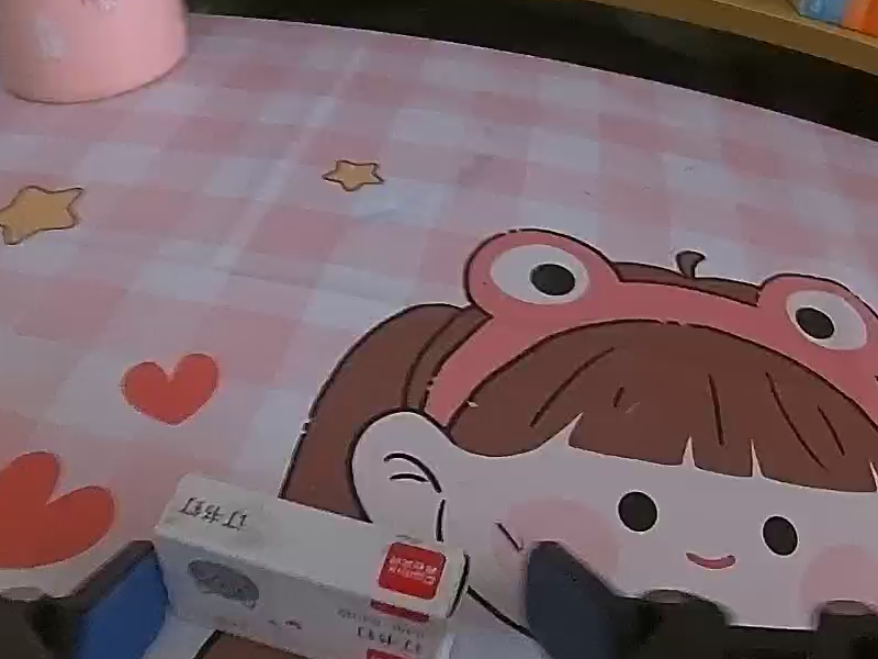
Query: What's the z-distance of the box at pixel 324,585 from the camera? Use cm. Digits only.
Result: 13.6
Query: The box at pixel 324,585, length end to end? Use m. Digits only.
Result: 0.055
